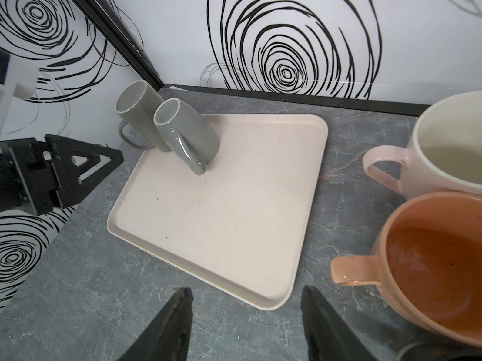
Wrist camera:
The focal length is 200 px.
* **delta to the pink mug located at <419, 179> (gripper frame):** right: 5.7 inches / up: 0.5 inches / forward: 3.5 inches
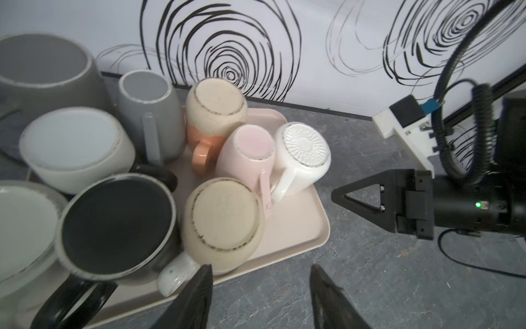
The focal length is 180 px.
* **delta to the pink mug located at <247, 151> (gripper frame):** left: 0.5 inches / up: 0.3 inches / forward: 5.3 inches
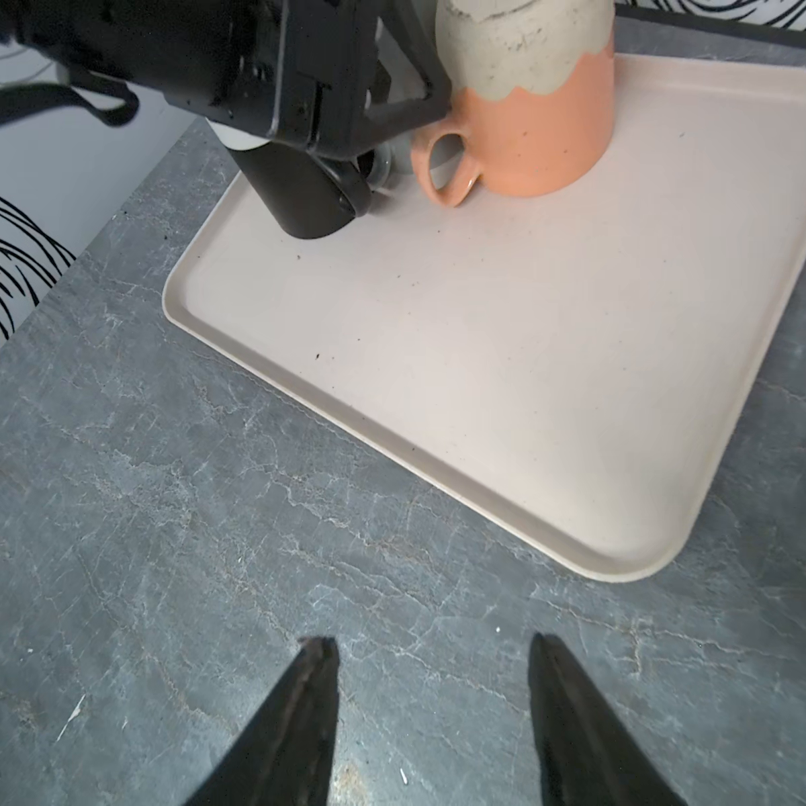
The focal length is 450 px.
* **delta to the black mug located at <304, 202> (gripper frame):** left: 3.2 inches / up: 2.5 inches / forward: 10.4 inches
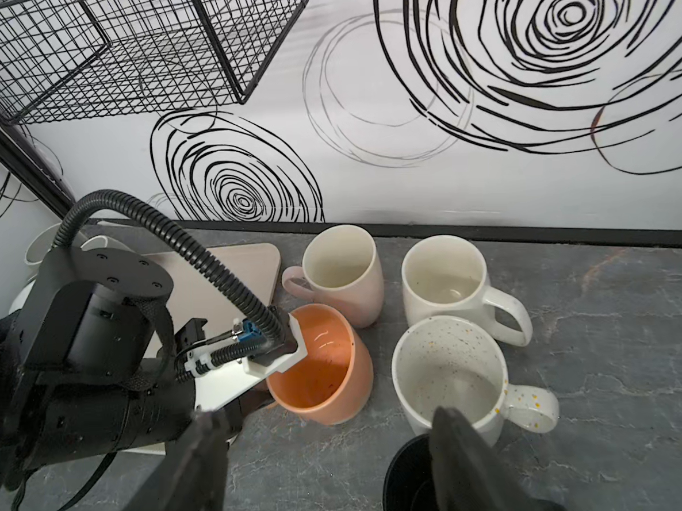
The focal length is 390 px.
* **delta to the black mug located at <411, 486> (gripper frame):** right: 2.7 inches / down: 9.5 inches / forward: 4.7 inches
